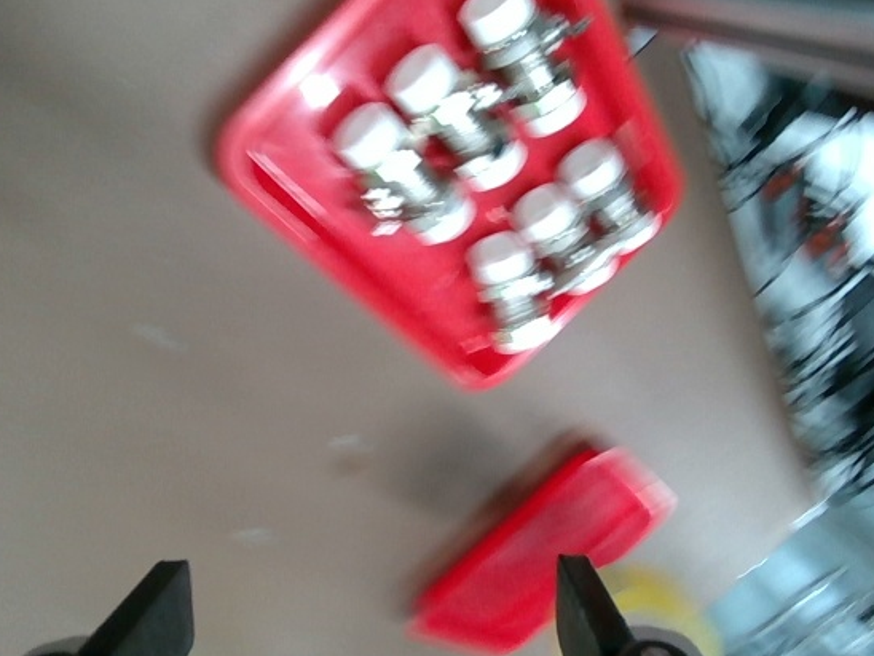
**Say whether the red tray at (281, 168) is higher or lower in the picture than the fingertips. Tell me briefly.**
The red tray at (281, 168) is higher in the picture.

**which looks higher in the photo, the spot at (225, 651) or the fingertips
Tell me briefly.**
The fingertips are higher in the photo.

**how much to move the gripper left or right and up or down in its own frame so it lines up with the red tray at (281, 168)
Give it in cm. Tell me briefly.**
Shift 7.8 cm to the left and 15.0 cm up.

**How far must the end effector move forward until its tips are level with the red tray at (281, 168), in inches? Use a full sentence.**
In the gripper's forward direction, the gap from the tips to the red tray at (281, 168) measures 9.9 in.

